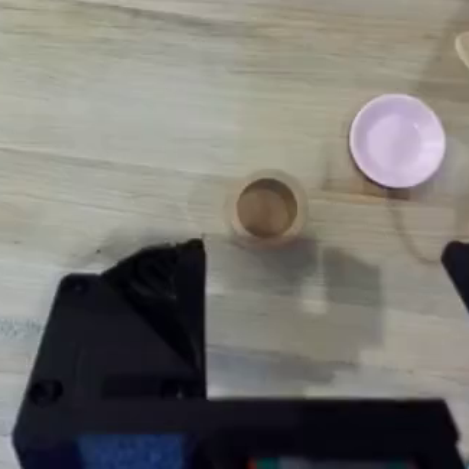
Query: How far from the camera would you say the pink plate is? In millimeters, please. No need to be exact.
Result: 441
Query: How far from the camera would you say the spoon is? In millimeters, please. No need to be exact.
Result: 453
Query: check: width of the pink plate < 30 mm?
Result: nope
